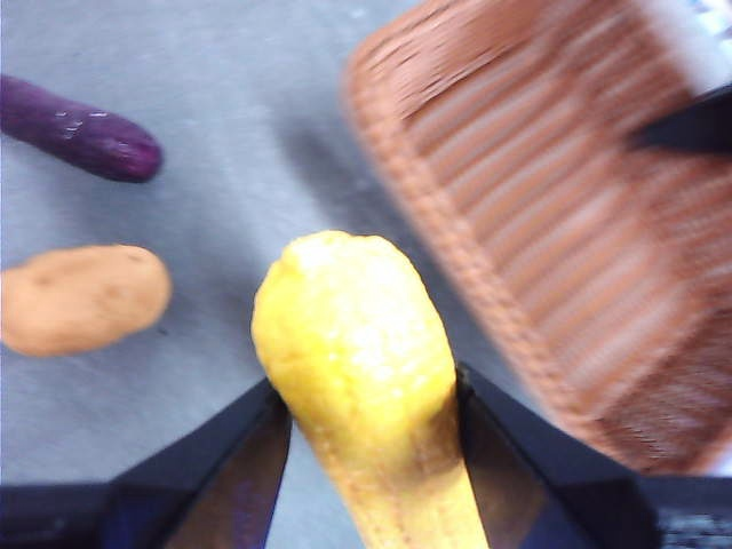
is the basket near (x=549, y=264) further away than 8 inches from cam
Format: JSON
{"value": true}
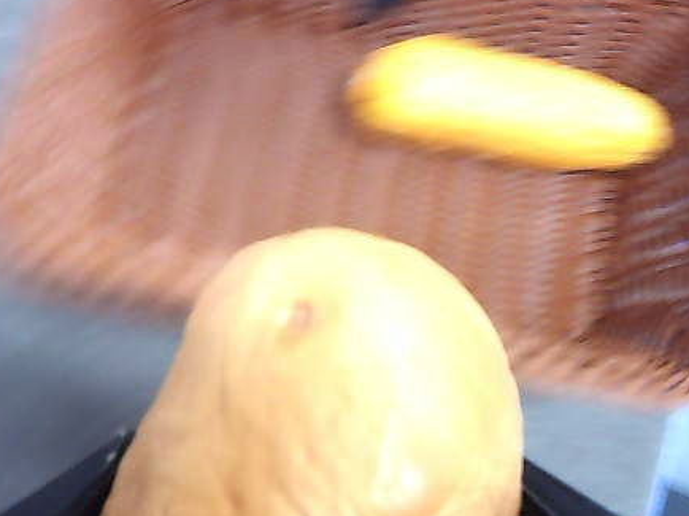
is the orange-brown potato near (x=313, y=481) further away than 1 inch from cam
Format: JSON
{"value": true}
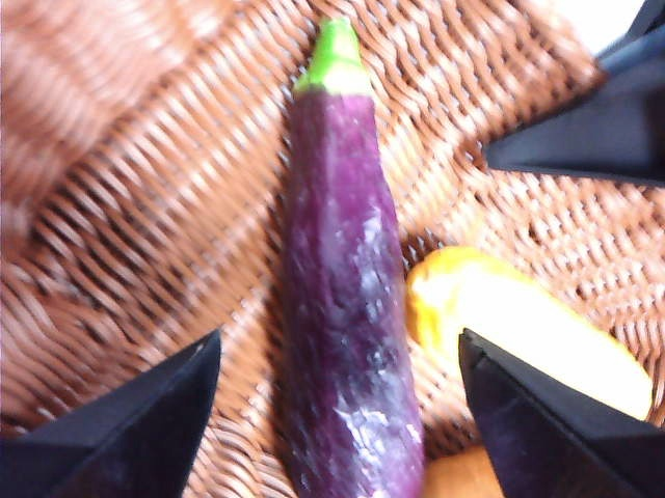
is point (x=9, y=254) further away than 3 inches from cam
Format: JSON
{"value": true}
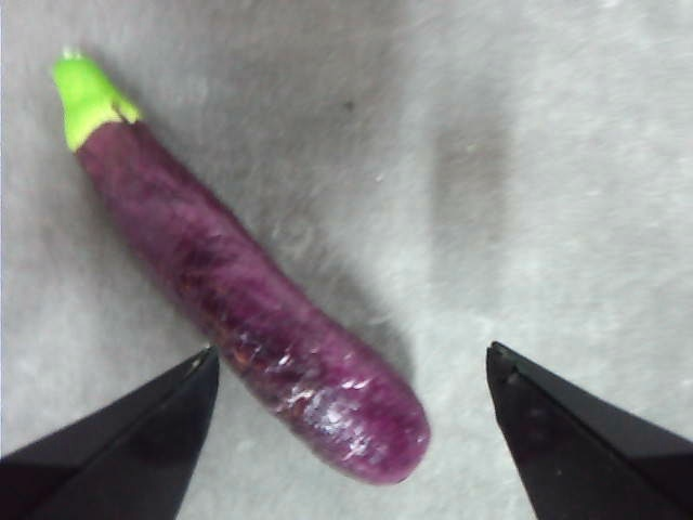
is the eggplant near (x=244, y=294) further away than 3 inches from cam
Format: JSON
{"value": true}
